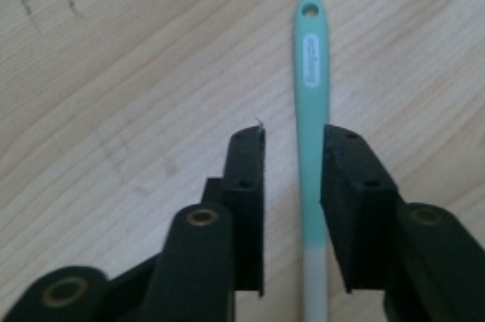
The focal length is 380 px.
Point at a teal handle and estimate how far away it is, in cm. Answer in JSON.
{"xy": [312, 26], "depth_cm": 16.6}
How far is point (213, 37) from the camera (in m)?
0.177
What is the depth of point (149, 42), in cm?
18.0
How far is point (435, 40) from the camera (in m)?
0.164
